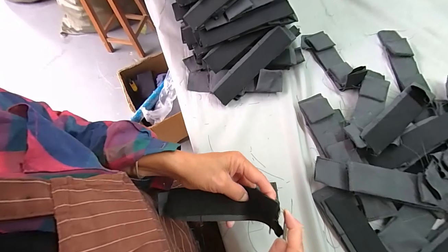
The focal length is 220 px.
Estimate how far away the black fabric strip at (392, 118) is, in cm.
38.5
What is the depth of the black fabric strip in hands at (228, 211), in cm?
31.1
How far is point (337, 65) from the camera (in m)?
0.44
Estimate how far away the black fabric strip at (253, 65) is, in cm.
44.2
